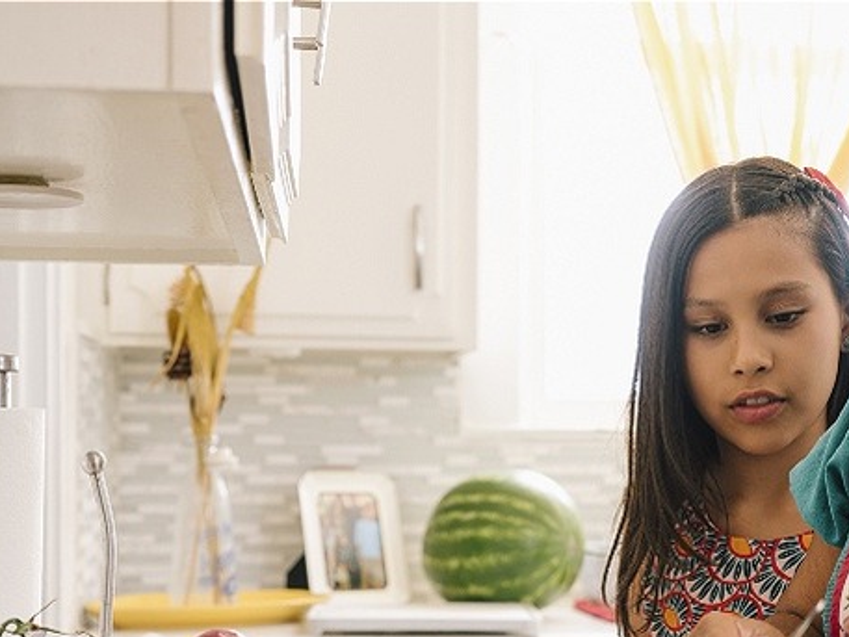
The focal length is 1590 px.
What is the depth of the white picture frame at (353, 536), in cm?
314.1
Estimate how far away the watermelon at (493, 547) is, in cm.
294.3
